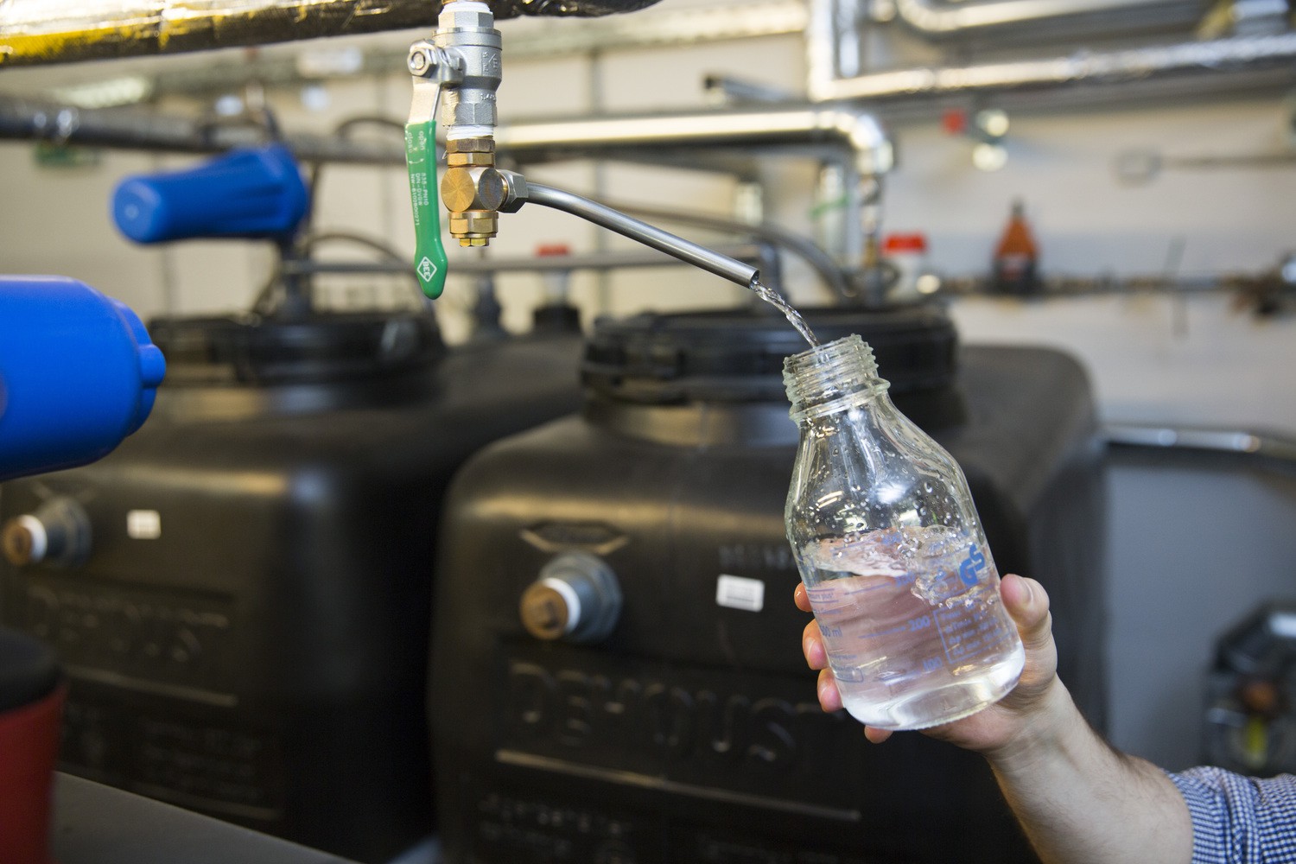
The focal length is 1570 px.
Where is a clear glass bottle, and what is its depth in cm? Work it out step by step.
Pixel: (892, 553)
Opposite edges: (822, 347), (946, 721)
Size in the image = sqrt((946 - 822)**2 + (721 - 347)**2) = 394 px
Real size ~ 17.3 cm
Distance = focal length * real size / size in the image = 1570 * 17.3 / 394 = 68.9 cm
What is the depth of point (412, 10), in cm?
69.4
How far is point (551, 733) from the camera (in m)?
0.943
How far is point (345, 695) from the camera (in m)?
1.013
